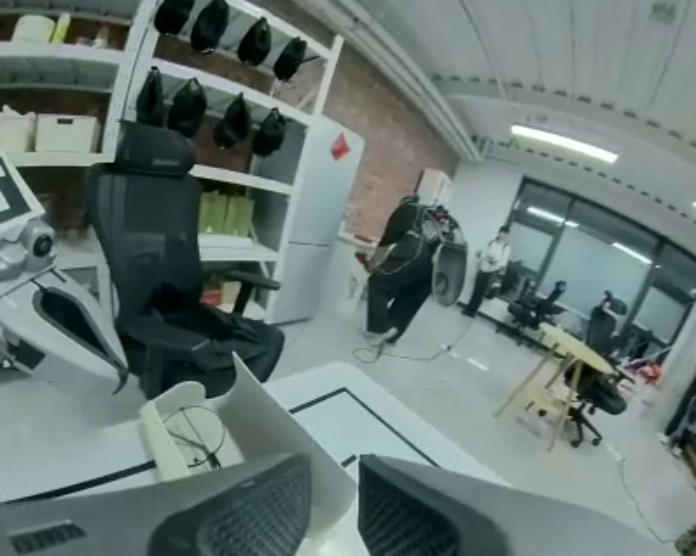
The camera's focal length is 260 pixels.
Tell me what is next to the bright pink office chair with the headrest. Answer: The office chair with the headrest is black, not pink; shelves are behind it.
What's the distance to the case at (193, 434) from the camera position? Measure in centimetres. Roughly is fine. Write numbers in words. Answer: sixteen centimetres
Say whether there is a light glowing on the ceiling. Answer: Yes, a long light is glowing on the ceiling.
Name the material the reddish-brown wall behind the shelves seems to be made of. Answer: Brick
